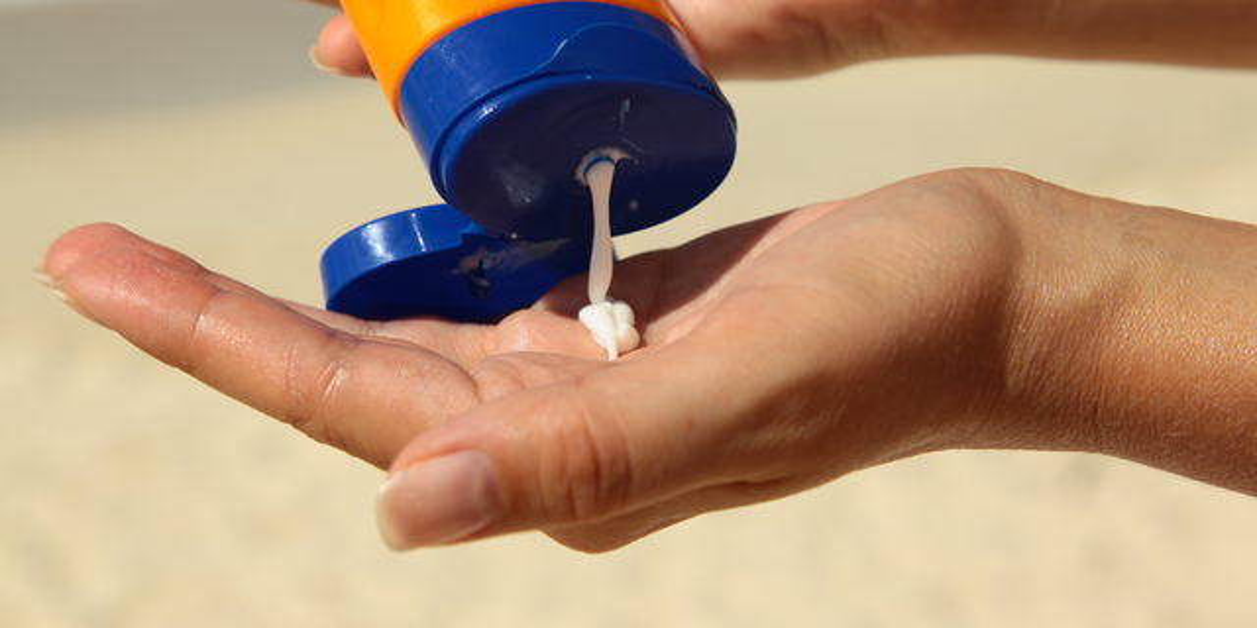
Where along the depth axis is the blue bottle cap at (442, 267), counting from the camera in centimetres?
23.6 cm or so.
